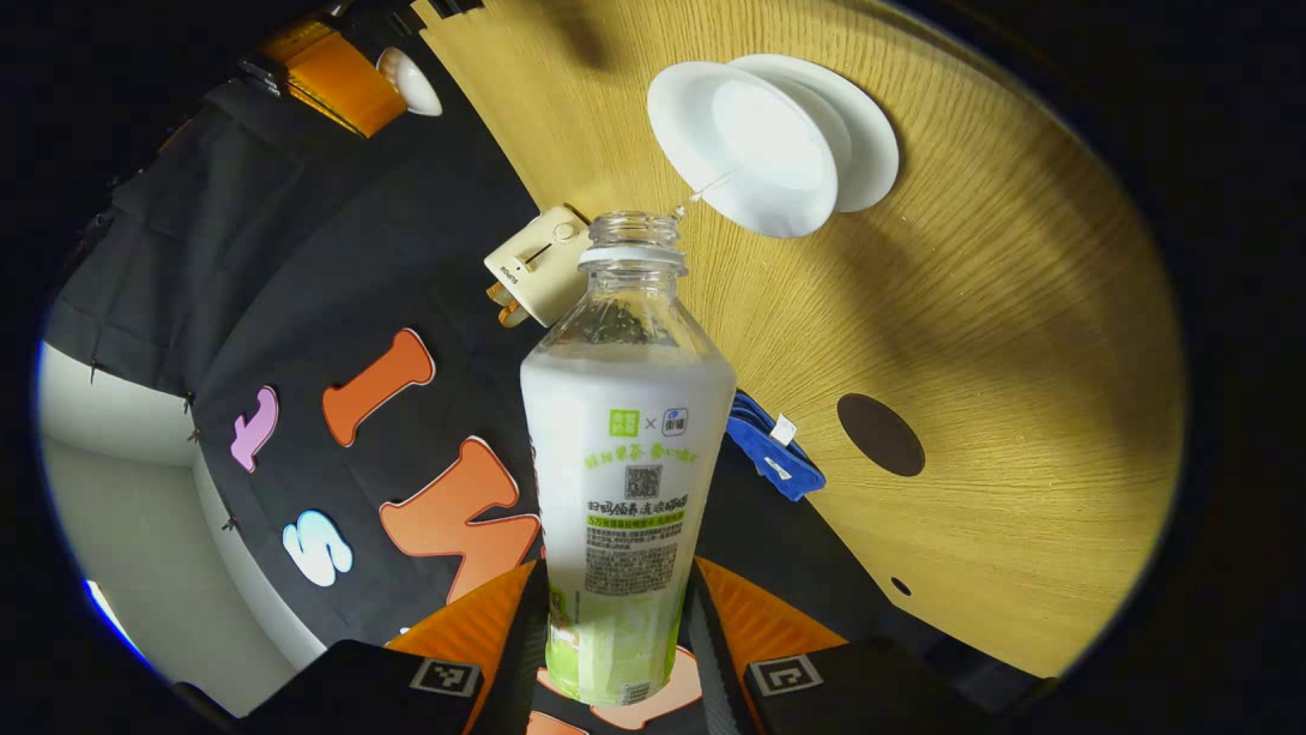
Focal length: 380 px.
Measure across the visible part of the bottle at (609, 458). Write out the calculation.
True size ≈ 4.6 cm
Edges: (534, 466), (717, 449)
Size in pixels = sqrt((717 - 534)^2 + (466 - 449)^2) = 184 px
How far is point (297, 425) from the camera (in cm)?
70.6
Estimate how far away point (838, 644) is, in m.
0.069
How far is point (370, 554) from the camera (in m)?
0.667
